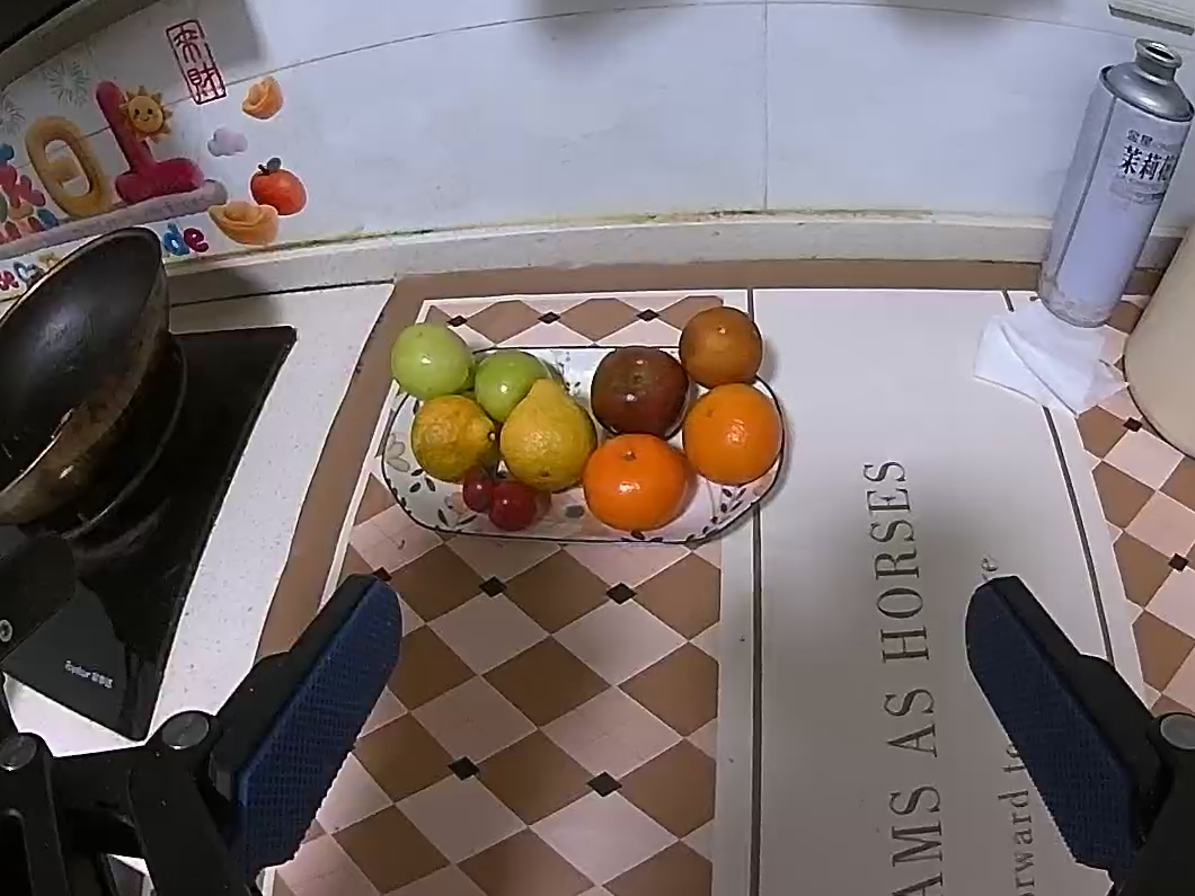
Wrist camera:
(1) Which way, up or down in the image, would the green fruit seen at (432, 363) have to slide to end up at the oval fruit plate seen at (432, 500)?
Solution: down
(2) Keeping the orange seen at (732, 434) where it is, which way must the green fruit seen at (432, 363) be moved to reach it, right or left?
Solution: right
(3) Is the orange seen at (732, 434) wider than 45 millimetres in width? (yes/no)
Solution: yes
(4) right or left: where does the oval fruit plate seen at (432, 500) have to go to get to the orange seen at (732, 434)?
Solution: right
